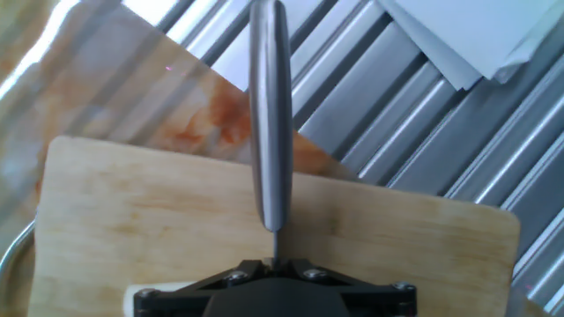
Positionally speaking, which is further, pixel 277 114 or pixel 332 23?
pixel 332 23

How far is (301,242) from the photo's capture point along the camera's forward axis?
0.909 feet

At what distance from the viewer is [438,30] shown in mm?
286

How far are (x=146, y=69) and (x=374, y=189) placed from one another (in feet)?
0.609

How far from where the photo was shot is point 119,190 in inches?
10.76

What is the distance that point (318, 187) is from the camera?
0.277 meters

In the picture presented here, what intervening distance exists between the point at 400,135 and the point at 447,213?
65 millimetres

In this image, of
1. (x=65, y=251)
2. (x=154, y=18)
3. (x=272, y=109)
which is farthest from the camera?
(x=154, y=18)

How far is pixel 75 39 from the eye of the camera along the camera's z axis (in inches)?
11.43

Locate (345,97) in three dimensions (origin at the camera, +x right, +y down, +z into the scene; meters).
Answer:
(0.045, -0.043, 0.298)

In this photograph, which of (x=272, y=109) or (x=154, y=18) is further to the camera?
(x=154, y=18)

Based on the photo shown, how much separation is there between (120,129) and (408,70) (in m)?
0.217

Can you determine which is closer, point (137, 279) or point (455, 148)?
point (137, 279)

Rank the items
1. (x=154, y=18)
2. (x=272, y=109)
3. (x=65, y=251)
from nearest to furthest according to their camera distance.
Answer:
(x=272, y=109), (x=65, y=251), (x=154, y=18)

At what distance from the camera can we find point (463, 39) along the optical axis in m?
0.285

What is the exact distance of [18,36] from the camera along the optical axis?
0.948 ft

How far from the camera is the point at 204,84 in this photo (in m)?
0.293

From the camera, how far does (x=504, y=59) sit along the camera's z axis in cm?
28.4

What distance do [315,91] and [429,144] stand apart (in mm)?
95

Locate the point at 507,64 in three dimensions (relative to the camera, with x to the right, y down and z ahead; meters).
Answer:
(0.157, -0.064, 0.283)

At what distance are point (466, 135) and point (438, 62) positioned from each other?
2.29 inches

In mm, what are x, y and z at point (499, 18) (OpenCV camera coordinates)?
(155, -99, 288)

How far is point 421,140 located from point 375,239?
8.3 cm
